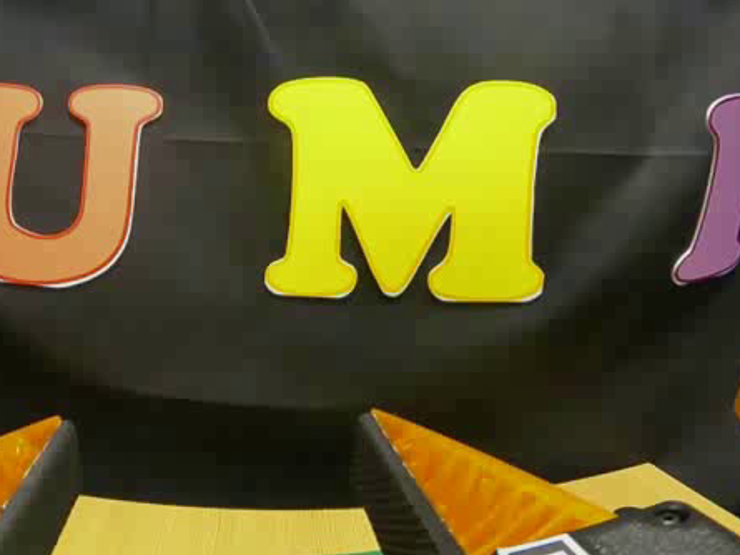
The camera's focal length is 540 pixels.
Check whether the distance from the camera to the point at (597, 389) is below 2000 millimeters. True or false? true
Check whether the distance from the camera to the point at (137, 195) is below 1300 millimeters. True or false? true
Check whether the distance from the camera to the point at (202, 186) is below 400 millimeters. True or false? false
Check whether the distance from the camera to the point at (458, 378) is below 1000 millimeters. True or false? true
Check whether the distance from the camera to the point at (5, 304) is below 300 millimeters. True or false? false
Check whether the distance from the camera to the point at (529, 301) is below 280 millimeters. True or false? false
